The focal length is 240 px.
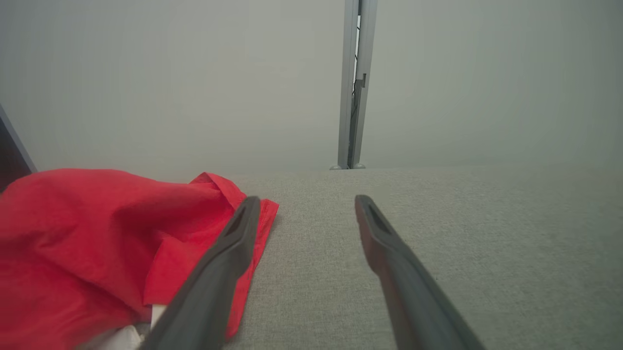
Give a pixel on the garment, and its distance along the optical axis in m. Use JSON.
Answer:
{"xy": [97, 234], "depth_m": 0.159}

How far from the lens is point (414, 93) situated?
2.131 feet

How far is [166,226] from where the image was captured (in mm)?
218

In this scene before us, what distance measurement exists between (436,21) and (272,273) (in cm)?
67.7

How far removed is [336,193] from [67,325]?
29.9 cm

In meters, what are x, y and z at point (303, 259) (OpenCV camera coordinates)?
(-0.007, 0.076, 0.242)

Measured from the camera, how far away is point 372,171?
437mm

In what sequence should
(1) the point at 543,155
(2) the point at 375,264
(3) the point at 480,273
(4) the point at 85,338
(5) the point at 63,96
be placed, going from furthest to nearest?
1. (1) the point at 543,155
2. (5) the point at 63,96
3. (3) the point at 480,273
4. (4) the point at 85,338
5. (2) the point at 375,264

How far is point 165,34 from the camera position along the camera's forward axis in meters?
0.553

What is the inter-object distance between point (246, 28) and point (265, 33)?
0.151 ft

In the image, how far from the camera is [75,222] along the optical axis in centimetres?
15.9

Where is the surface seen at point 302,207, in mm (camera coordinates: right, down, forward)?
(-12, 31, 324)

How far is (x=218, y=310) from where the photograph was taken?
65 mm

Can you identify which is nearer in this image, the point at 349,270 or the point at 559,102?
the point at 349,270

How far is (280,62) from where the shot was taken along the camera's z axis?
595 millimetres

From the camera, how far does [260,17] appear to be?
54.4 centimetres

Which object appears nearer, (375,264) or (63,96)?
(375,264)

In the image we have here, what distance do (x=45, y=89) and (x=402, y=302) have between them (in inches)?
37.61
